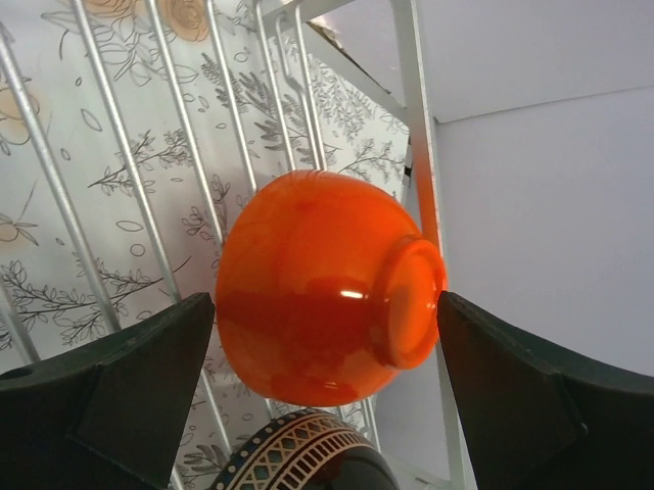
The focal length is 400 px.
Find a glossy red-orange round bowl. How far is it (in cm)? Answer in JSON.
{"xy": [330, 285], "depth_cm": 14.0}
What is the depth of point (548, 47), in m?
0.27
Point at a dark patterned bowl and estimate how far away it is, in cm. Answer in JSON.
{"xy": [308, 449], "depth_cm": 16.8}
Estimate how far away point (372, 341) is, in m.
0.14
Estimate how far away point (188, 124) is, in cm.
18.8
